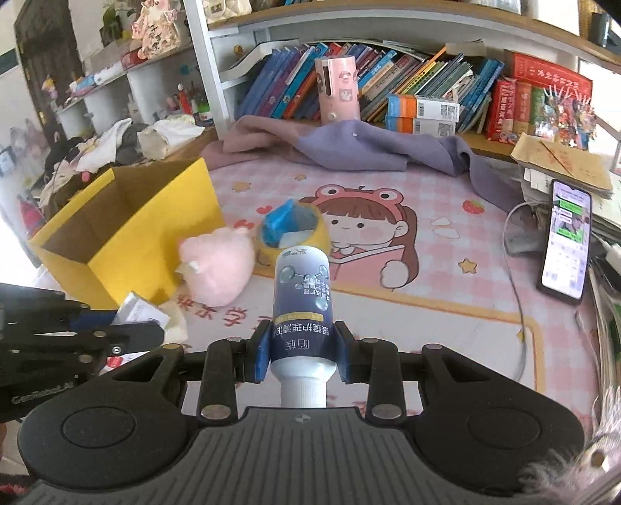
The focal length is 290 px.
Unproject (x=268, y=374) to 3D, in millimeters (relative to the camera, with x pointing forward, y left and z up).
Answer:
(253, 30, -107)

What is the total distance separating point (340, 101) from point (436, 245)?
347 mm

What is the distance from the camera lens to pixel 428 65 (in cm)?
43.5

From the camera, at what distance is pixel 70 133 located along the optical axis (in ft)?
3.509

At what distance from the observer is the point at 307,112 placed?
0.629 metres

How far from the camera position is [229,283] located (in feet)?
0.944

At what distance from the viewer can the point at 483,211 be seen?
1.243 ft

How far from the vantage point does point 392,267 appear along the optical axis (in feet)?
1.074

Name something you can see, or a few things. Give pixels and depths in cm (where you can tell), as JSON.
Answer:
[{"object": "crumpled cloth", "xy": [349, 148], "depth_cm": 47.6}, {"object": "smartphone", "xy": [567, 245]}, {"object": "dark-blue bottle", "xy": [302, 307], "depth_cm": 13.1}, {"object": "desk mat", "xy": [446, 295], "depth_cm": 28.7}]

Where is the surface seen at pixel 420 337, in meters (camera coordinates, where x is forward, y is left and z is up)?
(0.257, -0.117, -0.076)

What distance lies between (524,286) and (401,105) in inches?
15.43

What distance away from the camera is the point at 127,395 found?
0.055m

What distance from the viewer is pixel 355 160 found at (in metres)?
0.483

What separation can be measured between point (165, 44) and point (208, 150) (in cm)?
34.0

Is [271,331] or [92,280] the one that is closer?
[271,331]

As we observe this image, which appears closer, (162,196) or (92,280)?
(92,280)

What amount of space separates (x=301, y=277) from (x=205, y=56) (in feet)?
2.135

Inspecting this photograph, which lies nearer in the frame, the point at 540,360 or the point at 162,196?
the point at 540,360
